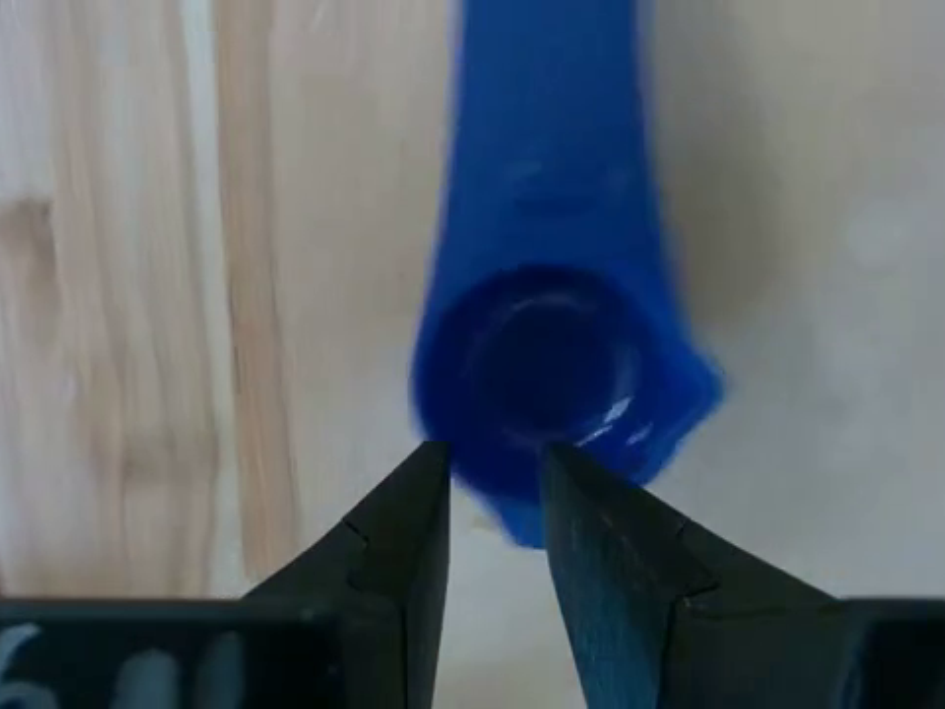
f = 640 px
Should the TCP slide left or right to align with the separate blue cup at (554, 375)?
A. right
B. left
A

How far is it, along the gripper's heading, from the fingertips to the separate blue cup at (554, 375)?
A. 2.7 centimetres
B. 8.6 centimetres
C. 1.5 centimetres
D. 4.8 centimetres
A

